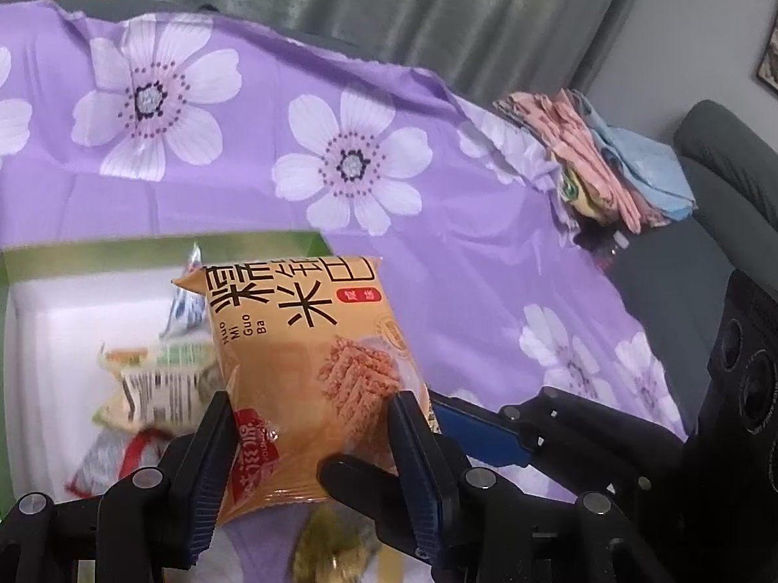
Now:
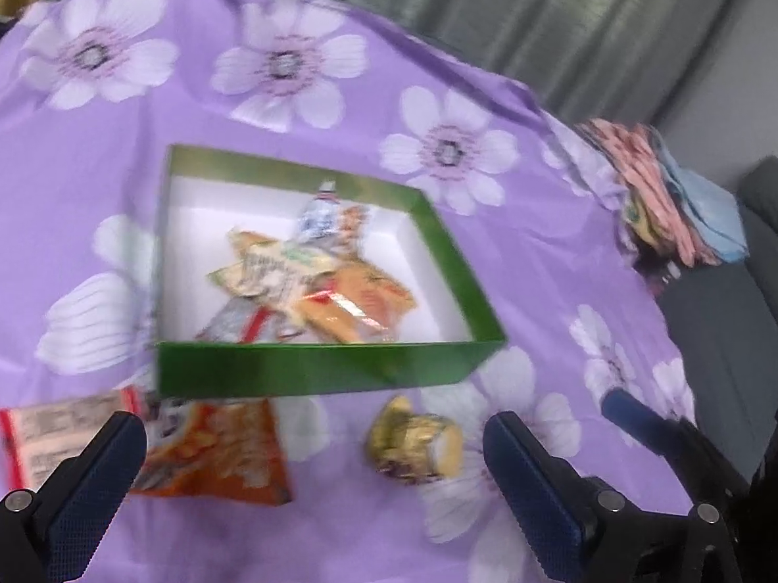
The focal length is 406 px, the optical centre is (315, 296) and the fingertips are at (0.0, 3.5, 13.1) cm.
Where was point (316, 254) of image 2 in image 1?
[197, 345]
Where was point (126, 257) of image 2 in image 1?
out of view
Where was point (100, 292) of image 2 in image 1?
out of view
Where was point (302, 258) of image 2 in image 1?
[184, 357]
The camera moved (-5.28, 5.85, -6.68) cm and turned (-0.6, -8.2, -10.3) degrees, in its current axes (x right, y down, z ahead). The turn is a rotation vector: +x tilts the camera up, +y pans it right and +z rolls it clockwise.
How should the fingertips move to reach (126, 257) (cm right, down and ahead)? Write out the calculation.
Match in image 1: out of view, so can't triangulate
Depth: about 29.7 cm
Right of the camera: about -15.0 cm
Down from the camera: about -3.1 cm
From the fingertips = (right, down, depth) - fingertips = (-15.0, -3.1, 29.7) - (0.0, 3.5, 13.1) = (-15.0, -6.6, 16.6) cm
If I closed now, would that point be between the fingertips? no
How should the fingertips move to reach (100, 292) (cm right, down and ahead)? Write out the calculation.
Match in image 1: out of view, so can't triangulate
Depth: about 26.9 cm
Right of the camera: about -15.8 cm
Down from the camera: about -0.3 cm
From the fingertips = (right, down, depth) - fingertips = (-15.8, -0.3, 26.9) - (0.0, 3.5, 13.1) = (-15.8, -3.8, 13.8) cm
If I closed now, would that point be between the fingertips? no
